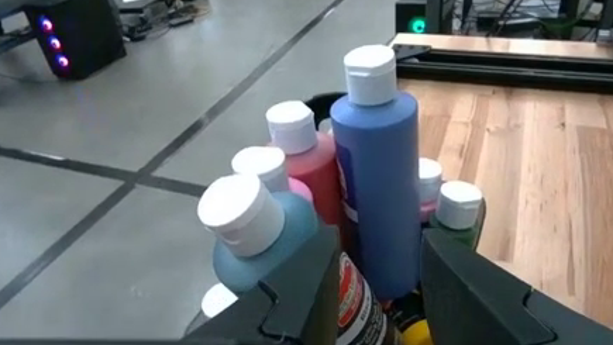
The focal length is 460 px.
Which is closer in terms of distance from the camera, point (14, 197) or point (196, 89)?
point (14, 197)

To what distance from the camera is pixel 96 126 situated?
255.6 centimetres

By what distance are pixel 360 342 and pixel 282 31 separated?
342.6cm

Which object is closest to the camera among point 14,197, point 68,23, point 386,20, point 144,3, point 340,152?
point 340,152

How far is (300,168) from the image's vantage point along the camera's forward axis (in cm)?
26.7

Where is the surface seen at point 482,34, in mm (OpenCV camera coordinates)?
(968, -759, 2439)

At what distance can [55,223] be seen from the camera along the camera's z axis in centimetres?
188.7

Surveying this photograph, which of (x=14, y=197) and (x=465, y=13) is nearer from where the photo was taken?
(x=14, y=197)

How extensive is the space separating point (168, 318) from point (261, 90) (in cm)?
156.9

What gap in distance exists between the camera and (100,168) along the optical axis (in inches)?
86.29

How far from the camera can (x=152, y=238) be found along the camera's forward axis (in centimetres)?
173.6

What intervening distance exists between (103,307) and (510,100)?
1390 millimetres

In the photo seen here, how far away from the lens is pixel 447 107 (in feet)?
1.93

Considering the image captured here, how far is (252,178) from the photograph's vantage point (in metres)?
0.18

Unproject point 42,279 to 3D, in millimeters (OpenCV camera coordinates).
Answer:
(-906, 370, 1630)

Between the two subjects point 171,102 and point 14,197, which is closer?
point 14,197

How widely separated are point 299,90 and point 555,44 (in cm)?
198.3

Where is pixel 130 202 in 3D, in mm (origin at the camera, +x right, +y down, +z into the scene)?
(-724, 123, 1941)

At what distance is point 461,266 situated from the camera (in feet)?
0.27

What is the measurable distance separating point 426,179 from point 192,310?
1.28m

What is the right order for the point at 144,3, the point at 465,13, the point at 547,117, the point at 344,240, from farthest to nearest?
the point at 144,3 > the point at 465,13 > the point at 547,117 > the point at 344,240

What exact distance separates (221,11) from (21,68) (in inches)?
62.28

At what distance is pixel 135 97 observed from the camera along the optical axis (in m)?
2.79
